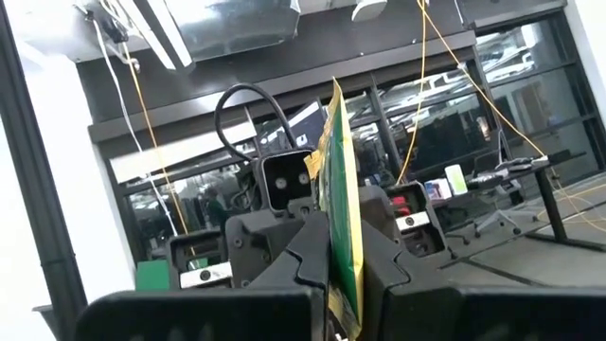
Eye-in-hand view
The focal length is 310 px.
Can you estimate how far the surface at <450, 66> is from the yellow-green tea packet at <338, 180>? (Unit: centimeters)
Around 433.8 cm.
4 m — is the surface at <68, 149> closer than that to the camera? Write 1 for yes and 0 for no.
1
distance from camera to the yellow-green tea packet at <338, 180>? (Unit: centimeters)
Roughly 8.6 cm from the viewpoint.
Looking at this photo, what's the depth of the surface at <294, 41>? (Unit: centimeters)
361.6 cm or so.
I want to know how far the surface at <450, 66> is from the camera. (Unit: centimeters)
Maybe 381.9 cm.
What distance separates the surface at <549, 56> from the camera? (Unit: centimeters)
It's roughly 416.0 cm from the lens.
